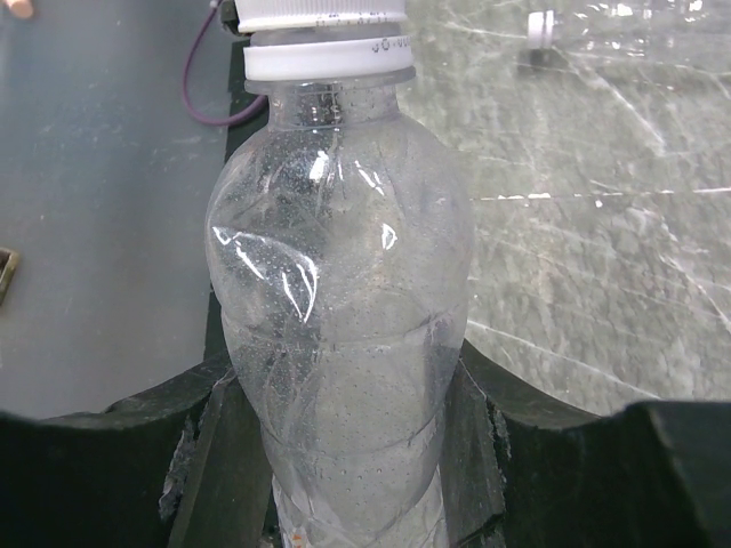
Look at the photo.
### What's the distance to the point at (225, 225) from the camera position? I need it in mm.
80

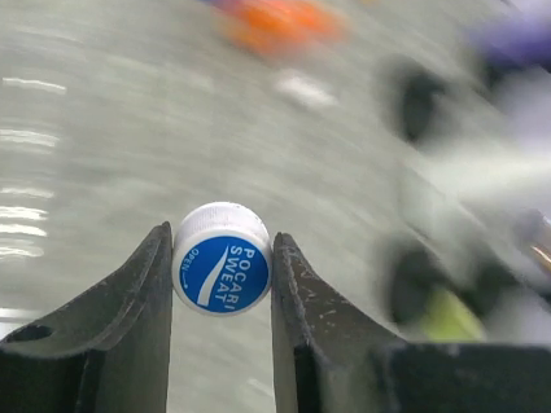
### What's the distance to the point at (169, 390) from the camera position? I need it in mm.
48

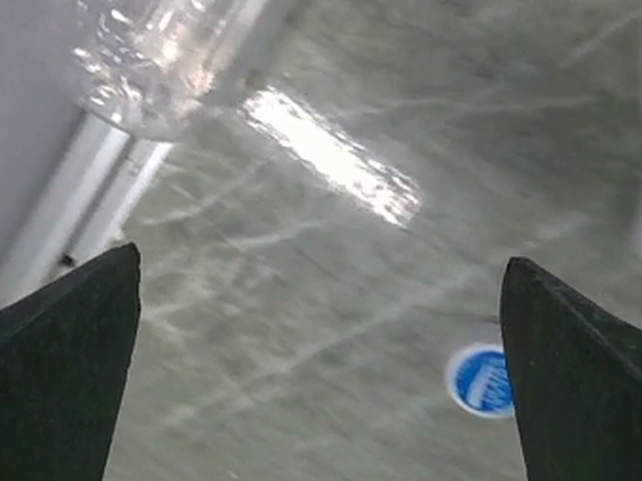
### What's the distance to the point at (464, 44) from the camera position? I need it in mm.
236

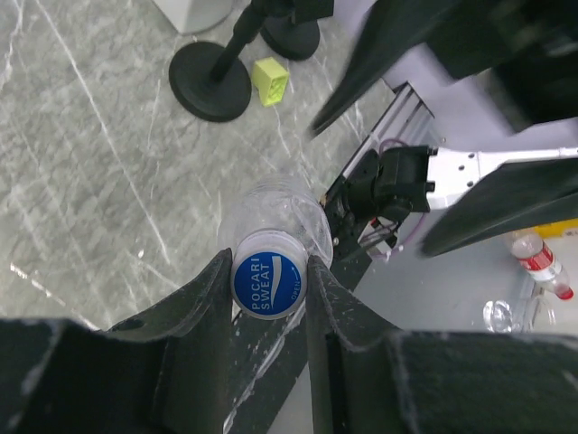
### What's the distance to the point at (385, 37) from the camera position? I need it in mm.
140

